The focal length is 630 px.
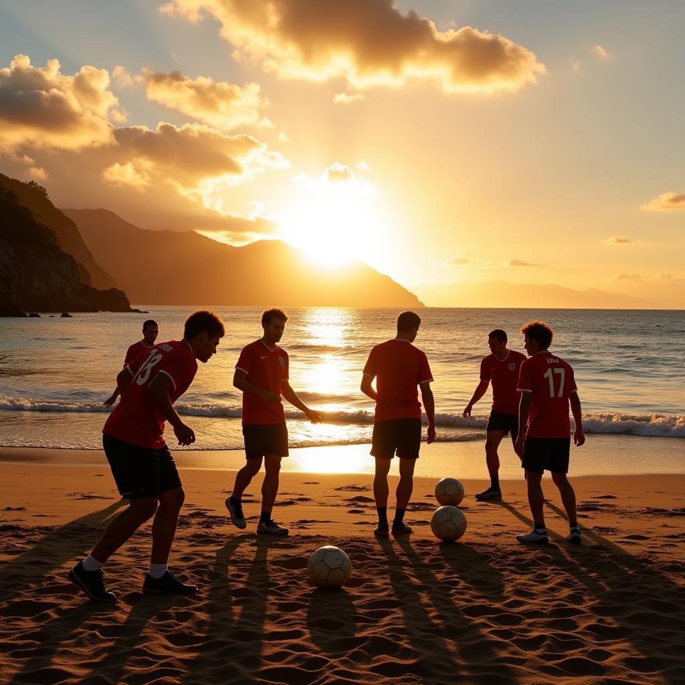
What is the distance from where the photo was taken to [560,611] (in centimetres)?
458

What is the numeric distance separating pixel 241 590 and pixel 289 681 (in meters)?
1.54

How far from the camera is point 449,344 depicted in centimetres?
5472

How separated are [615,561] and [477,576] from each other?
1.38 meters

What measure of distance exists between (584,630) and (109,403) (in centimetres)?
696

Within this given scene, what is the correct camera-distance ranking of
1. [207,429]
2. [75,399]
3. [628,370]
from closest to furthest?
[207,429] → [75,399] → [628,370]

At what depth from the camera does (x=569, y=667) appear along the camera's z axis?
3.73m

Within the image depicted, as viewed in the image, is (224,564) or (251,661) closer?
(251,661)

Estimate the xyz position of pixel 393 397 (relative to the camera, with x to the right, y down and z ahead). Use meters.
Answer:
(0.53, 0.57, 6.54)

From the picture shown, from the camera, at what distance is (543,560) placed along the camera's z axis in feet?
19.2

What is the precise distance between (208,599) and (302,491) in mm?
4297

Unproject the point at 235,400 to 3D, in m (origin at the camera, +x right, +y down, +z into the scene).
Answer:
(-3.42, 1.85, 20.31)

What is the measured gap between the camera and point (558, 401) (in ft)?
20.3

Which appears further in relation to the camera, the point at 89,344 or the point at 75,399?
the point at 89,344

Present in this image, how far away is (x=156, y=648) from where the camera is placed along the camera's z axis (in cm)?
391

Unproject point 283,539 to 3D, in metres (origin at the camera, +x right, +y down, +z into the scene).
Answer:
(-0.61, 2.04, 6.56)

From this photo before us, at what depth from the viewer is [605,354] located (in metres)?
44.0

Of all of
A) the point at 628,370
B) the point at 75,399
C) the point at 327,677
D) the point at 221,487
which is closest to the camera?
the point at 327,677

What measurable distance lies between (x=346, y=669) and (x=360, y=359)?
3572cm

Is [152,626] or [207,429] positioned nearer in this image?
[152,626]

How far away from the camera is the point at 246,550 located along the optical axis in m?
6.11

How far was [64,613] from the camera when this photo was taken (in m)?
4.48

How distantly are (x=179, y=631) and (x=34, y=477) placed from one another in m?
6.53
